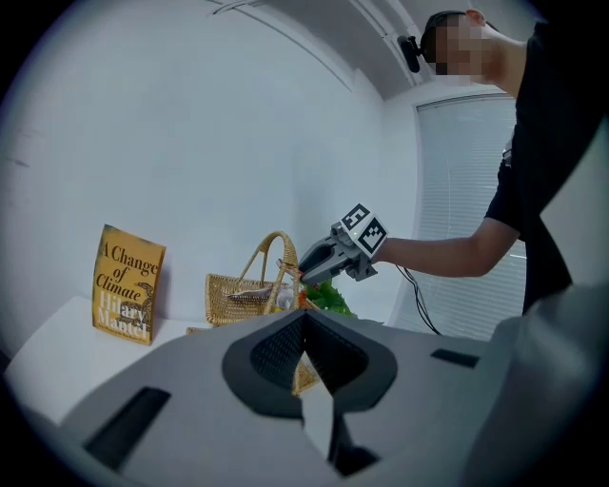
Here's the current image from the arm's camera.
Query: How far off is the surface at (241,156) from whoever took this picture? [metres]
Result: The surface at (241,156) sits about 0.398 metres away.
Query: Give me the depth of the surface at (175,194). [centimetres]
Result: Roughly 30.9 centimetres.
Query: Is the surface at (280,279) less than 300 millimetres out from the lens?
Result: Yep
